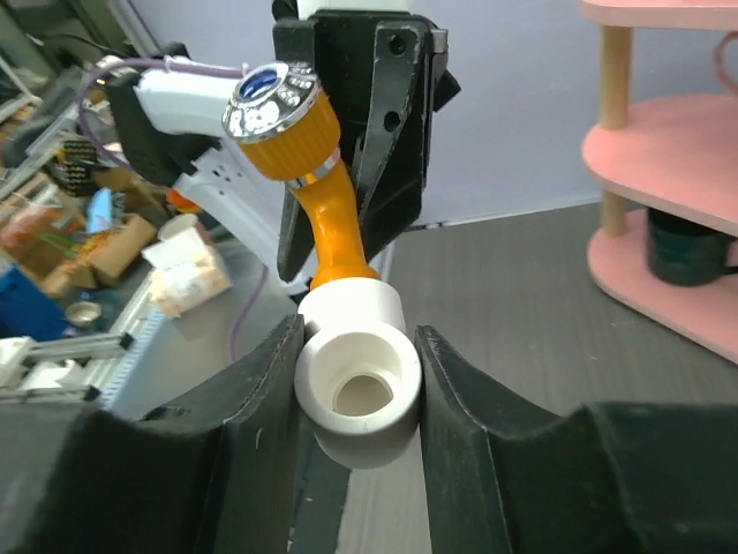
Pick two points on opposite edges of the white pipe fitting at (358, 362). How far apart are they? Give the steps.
Real size ~ 5.8 cm
Endpoints: (358, 278), (358, 468)
Apparent size = 468 - 278 = 190 px
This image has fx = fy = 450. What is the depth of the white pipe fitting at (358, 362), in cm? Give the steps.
Distance from the camera = focal length * real size / apparent size = 450 * 5.8 / 190 = 13.7 cm
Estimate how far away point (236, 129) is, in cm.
15.1
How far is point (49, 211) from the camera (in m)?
2.715
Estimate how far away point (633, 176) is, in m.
0.447
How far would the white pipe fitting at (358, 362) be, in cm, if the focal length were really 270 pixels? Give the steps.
Distance from the camera = focal length * real size / apparent size = 270 * 5.8 / 190 = 8.2 cm
